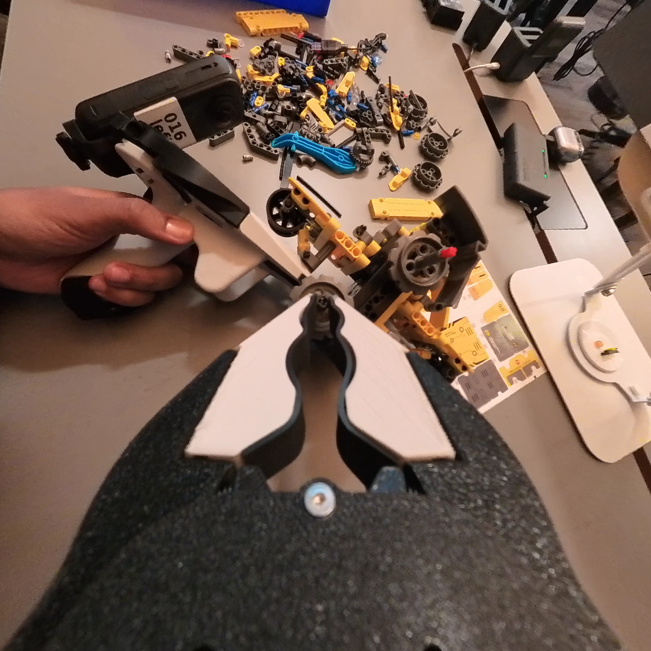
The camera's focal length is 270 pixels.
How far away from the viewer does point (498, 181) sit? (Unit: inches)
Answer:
About 15.3in.
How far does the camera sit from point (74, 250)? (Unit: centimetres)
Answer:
Point (74, 250) sits about 16.8cm away.
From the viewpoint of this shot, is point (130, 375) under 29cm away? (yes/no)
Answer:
yes
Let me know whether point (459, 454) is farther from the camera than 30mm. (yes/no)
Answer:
yes
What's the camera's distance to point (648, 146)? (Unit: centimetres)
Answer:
It's 22.0cm away.
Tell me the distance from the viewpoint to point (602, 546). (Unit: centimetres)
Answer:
Point (602, 546) sits about 25.8cm away.
